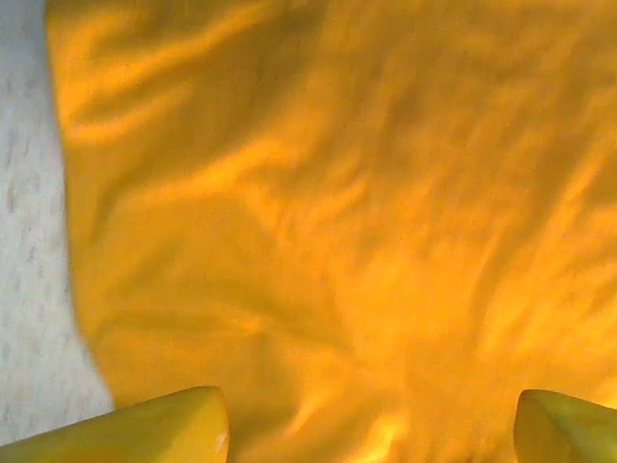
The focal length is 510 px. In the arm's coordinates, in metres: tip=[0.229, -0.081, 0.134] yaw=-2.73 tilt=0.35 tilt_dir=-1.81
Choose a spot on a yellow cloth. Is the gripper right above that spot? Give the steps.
Yellow cloth: pixel (408, 169)
Going straight down, the gripper lands at: (307, 256)
Offset right in the image ≈ 0.043 m
Offset up in the image ≈ 0.035 m
Image right, in the arm's axes = (cos(yaw), sin(yaw)) = (cos(-2.73), sin(-2.73)) = (-0.916, -0.400)
Image up, in the arm's axes = (-sin(yaw), cos(yaw)) = (0.400, -0.916)
Move = offset right * image right + offset up * image up = 0.043 * (-0.916, -0.400) + 0.035 * (0.400, -0.916) = (-0.025, -0.049) m
Target = tip + move = (0.229, -0.081) + (-0.025, -0.049) = (0.204, -0.130) m
Length of the move = sqrt((-0.025)^2 + (-0.049)^2) = 0.055 m
Lined up (within 0.02 m)? 0.055 >= 0.02, so no
